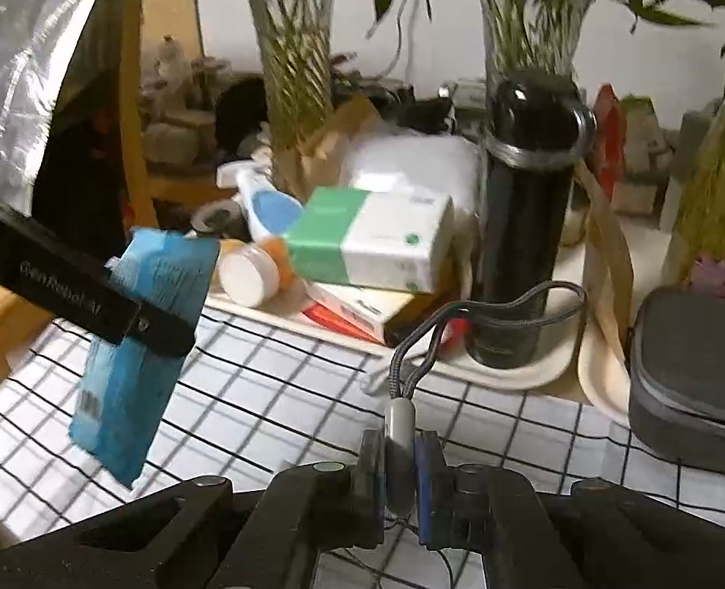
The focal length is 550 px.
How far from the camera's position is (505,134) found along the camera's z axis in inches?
13.46

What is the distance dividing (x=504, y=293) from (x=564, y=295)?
134 millimetres

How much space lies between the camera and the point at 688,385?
32.8 centimetres

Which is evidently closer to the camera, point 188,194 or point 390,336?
point 390,336

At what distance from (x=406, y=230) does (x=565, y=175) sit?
0.515 feet

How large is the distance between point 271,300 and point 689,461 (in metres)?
0.405

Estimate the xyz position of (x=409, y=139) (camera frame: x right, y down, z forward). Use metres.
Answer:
(0.054, -0.182, 0.626)

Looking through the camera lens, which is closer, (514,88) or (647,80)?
(514,88)

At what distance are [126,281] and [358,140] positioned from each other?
42.5 centimetres

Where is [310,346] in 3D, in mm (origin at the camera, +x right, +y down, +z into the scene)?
(-48, 47, 495)

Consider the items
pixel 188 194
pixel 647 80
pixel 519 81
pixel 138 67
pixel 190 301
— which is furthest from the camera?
pixel 188 194

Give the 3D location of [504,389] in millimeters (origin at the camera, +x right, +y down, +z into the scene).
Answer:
(117, 79, 440)

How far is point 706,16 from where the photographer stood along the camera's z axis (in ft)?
2.380

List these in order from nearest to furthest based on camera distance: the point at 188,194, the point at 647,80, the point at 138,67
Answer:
the point at 138,67 → the point at 647,80 → the point at 188,194

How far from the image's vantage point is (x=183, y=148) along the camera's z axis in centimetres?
98.2

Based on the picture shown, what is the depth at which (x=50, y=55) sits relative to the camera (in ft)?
1.972

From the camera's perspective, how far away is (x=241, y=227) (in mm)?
597

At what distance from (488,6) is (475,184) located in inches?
7.24

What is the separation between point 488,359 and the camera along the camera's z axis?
1.502 ft

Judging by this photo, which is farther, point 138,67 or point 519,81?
point 138,67

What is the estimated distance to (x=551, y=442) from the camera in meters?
0.394

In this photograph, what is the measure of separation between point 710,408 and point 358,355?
0.294 metres

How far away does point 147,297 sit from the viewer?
24.4 centimetres
